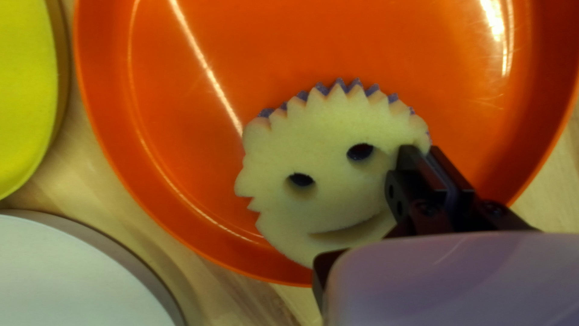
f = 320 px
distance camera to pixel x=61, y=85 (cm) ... 18.6
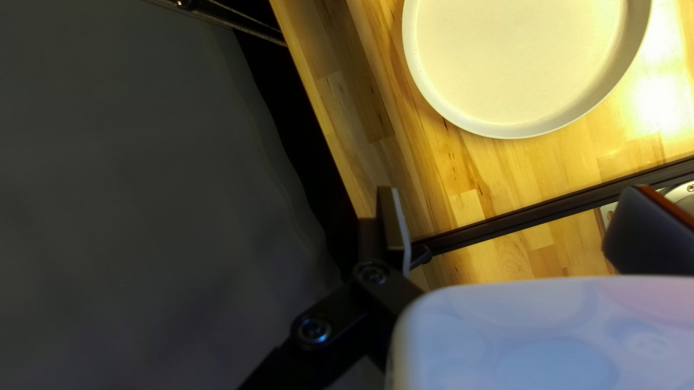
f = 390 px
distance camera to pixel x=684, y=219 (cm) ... 11.8
